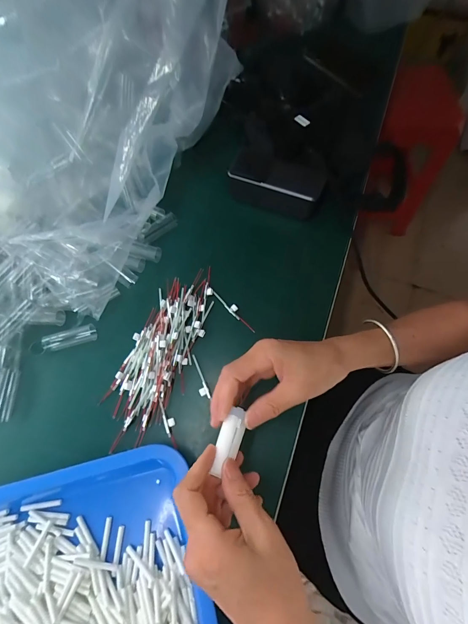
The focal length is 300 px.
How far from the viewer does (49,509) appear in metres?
0.31

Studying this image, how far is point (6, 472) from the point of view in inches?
13.46

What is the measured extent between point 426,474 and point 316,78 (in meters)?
0.62

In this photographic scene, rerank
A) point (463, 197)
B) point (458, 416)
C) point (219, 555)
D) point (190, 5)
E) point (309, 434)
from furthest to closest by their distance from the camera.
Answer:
1. point (463, 197)
2. point (309, 434)
3. point (190, 5)
4. point (458, 416)
5. point (219, 555)

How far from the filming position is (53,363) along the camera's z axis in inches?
14.79

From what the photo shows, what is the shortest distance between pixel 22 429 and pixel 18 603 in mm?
163

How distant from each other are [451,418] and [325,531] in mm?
267

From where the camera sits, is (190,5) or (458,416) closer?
(458,416)

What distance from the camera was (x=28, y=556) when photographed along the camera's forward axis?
28.9cm

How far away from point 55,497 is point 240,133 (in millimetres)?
517

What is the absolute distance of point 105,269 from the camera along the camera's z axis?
389 mm

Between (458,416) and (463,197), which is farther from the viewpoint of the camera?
(463,197)

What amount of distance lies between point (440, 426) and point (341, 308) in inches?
41.65

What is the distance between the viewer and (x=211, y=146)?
1.485 ft

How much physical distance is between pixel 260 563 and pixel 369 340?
21.5cm

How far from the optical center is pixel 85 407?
0.37m

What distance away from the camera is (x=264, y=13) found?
0.53 metres

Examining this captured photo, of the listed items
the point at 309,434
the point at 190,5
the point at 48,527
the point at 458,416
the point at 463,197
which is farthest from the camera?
the point at 463,197

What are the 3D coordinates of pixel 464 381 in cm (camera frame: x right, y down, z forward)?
(19.7, 5.9, 25.5)

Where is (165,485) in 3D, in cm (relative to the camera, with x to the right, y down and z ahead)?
(-7.3, 18.4, 31.6)

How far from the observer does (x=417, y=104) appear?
1.06m

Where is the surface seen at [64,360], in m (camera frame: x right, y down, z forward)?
(-0.215, 0.061, 0.378)
